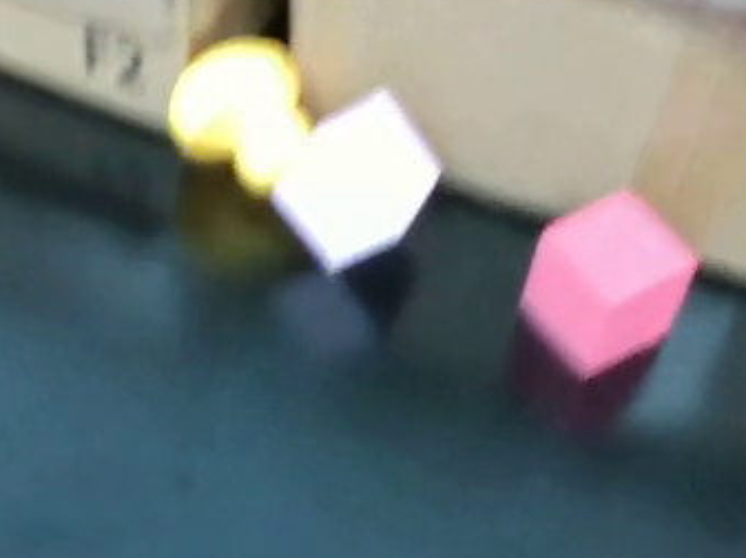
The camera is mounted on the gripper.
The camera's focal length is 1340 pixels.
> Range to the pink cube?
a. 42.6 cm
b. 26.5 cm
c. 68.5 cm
a
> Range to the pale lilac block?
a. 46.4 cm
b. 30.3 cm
a
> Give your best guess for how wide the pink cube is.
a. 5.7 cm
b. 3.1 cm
a
